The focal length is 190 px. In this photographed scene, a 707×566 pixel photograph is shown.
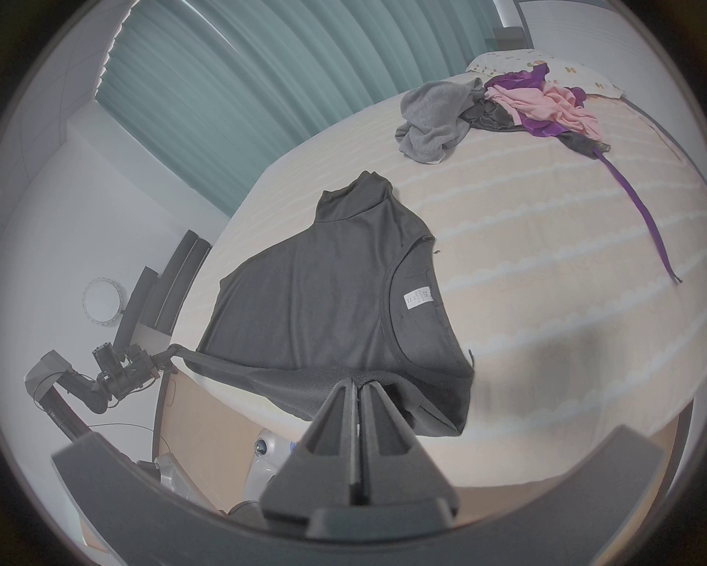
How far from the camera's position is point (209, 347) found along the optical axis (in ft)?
1.35

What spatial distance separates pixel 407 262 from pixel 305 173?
649 mm

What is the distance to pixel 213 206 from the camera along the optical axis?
2151mm

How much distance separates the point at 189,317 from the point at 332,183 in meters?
0.76

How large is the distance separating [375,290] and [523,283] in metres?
0.18

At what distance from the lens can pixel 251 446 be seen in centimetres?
70.0

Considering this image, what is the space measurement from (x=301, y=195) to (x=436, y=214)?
45.2 centimetres

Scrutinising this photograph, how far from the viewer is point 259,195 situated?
0.92m

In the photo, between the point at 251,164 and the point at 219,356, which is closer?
the point at 219,356

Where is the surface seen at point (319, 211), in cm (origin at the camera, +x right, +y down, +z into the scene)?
(-7.5, -16.0, 40.8)

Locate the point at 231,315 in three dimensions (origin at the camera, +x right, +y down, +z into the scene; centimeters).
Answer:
(-30.4, 8.2, 42.4)

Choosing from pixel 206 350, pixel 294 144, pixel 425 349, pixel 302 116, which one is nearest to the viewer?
pixel 425 349

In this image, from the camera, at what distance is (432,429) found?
0.431 ft

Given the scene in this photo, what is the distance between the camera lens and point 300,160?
0.86 metres

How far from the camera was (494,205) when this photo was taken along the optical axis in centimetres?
22.1

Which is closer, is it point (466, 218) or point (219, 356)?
point (466, 218)

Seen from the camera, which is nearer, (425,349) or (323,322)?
(425,349)

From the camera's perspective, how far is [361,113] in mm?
880

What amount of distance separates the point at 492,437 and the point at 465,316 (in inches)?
4.85

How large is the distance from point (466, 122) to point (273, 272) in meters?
0.57

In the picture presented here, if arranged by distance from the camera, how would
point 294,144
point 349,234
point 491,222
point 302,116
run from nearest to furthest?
1. point 491,222
2. point 349,234
3. point 302,116
4. point 294,144

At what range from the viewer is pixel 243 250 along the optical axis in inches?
23.70

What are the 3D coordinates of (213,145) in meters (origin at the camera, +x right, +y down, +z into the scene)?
(-1.444, -1.424, 1.426)
